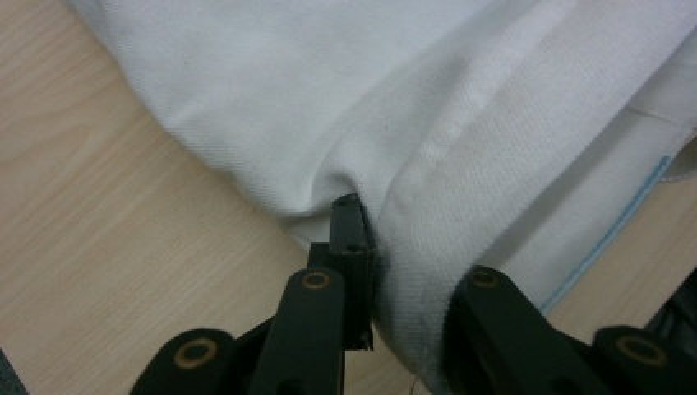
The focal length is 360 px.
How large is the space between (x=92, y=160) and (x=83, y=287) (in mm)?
59

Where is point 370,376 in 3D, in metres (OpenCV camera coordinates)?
(0.010, 0.071, 0.141)

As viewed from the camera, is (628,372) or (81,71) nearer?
(628,372)

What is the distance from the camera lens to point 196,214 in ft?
0.53

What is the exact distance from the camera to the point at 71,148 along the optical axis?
6.69 inches

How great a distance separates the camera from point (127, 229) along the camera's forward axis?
6.25 inches

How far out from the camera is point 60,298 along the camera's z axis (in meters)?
0.15

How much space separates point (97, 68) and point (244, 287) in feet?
0.45

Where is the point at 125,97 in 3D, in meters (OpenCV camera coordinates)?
(-0.110, -0.049, 0.176)

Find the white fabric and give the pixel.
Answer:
(428, 165)

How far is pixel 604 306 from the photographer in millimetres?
146

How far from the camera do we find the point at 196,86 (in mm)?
144

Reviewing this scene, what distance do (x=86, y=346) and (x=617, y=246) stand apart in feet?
0.75

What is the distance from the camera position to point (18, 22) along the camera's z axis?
0.19 m

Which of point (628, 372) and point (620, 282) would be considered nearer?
point (628, 372)

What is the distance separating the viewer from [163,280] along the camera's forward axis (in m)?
0.15

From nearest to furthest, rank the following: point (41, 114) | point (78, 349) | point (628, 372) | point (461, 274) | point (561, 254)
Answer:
point (628, 372) < point (461, 274) < point (561, 254) < point (78, 349) < point (41, 114)

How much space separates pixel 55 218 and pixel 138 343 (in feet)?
0.23
